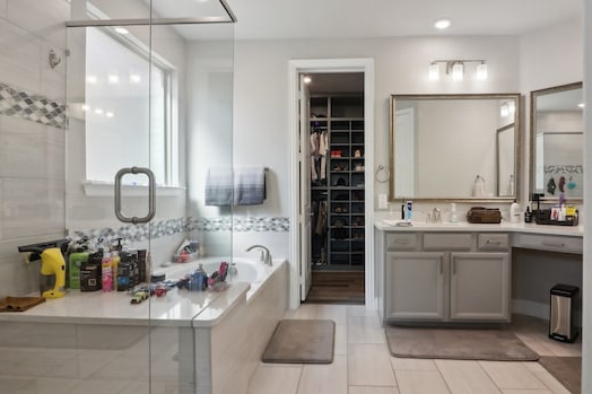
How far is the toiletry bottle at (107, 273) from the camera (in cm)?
171.5
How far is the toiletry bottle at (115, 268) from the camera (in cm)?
172.2
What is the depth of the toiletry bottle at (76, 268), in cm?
168.0
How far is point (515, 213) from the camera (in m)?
3.045
